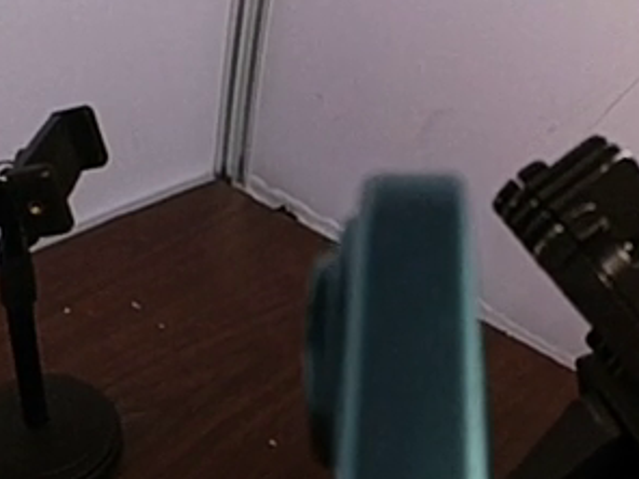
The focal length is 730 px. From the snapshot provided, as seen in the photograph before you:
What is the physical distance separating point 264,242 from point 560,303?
0.293 metres

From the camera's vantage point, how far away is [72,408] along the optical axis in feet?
1.520

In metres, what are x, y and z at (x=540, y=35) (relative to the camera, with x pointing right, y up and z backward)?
(0.190, 0.183, -0.602)

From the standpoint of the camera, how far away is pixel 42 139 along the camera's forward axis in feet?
1.118

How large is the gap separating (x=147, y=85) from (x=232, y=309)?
0.269 metres

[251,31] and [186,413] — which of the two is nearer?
[186,413]

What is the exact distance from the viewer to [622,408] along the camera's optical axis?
0.163 meters

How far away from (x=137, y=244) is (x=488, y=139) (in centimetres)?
34.7

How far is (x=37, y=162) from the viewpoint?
331 millimetres

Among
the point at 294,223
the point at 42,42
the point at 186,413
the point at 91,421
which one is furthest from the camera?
the point at 294,223

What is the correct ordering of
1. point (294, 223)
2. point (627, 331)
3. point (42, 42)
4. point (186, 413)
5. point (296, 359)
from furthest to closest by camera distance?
point (294, 223) → point (42, 42) → point (296, 359) → point (186, 413) → point (627, 331)

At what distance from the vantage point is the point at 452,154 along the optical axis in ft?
2.286

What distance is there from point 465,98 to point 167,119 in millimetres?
317

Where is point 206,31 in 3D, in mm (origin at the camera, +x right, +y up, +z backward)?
(-125, 225, -762)

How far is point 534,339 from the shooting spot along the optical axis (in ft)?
2.241

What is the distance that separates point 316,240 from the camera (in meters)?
0.727

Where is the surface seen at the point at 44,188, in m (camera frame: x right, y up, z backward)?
(-0.126, 0.025, -0.316)

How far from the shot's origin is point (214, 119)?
2.717 feet

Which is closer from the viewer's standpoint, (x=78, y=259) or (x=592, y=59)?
(x=592, y=59)

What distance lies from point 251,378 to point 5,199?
0.836ft

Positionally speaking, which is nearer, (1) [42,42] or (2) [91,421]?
(2) [91,421]

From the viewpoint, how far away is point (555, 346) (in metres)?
0.669

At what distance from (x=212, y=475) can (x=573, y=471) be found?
0.334 meters
